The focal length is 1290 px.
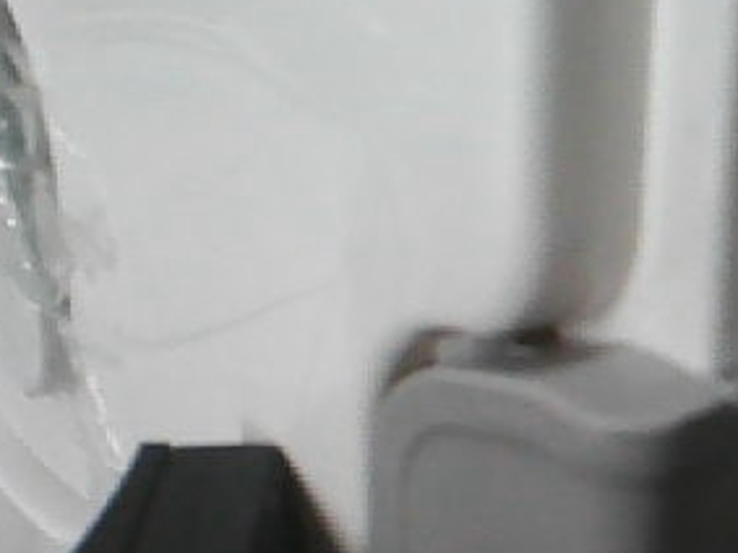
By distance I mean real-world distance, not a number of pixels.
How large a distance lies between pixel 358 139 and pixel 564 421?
0.032 meters

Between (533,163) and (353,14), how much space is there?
2.3 centimetres

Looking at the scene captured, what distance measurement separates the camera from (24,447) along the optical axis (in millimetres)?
196

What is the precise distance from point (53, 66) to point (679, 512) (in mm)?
95

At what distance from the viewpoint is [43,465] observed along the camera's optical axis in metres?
0.192

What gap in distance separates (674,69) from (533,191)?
0.012 m

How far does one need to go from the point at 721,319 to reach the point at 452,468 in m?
0.021

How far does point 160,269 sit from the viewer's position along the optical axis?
139mm

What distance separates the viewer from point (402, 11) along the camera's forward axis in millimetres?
91

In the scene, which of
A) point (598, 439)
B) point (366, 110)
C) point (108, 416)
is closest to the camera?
point (598, 439)

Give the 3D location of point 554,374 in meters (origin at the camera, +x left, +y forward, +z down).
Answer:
(-0.012, 0.082, 0.006)

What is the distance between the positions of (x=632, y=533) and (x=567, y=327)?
1.5cm

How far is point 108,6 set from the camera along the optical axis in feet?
0.429

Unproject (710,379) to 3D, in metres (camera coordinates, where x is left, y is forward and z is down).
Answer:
(-0.021, 0.080, 0.006)

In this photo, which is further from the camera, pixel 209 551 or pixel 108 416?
pixel 108 416

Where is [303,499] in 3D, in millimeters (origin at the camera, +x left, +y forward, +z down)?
(5, 111, 18)

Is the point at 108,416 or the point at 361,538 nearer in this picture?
the point at 361,538

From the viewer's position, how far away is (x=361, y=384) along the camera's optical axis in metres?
0.102

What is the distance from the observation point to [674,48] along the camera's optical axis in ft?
0.254

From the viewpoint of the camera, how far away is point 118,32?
13.0 centimetres

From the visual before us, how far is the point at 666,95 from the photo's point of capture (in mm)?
79

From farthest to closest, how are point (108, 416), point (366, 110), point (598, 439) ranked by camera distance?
point (108, 416)
point (366, 110)
point (598, 439)

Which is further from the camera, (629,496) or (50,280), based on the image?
(50,280)
